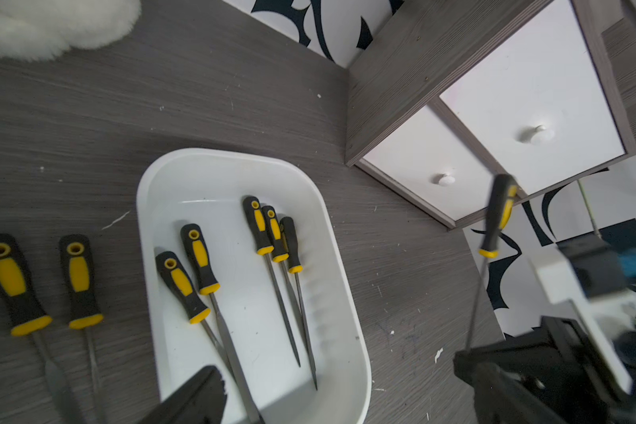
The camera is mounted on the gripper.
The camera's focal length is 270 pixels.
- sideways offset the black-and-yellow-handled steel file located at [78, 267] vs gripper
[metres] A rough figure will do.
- Should be 0.18 m left.
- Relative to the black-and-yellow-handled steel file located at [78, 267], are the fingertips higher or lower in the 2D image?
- The fingertips are lower in the 2D image.
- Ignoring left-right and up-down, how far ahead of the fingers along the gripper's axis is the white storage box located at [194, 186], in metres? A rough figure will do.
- 0.17 m in the pointing direction.
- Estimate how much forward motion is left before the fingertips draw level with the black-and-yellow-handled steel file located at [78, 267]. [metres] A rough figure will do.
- 0.09 m along the approach axis.
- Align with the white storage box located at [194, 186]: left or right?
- I'd say left.
